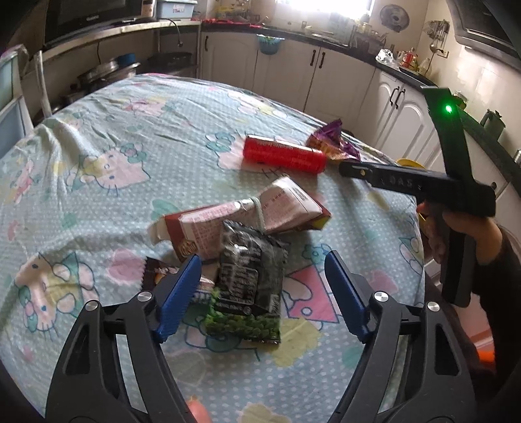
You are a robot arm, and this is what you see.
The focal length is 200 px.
<question>Is the red cylindrical tube near (259, 149) more than 0.63 inches in width?
(1) Yes (2) No</question>
<answer>1</answer>
<question>Tell me which of the cartoon-print cloth near (147, 147) and the black-green packet near (245, 303) is more distant from the lens.
(1) the black-green packet (2) the cartoon-print cloth</question>
<answer>2</answer>
